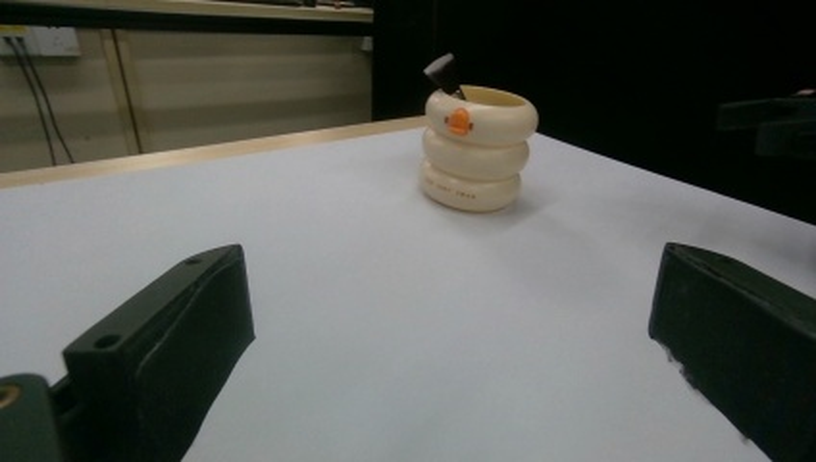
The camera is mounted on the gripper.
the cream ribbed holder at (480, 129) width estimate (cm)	9
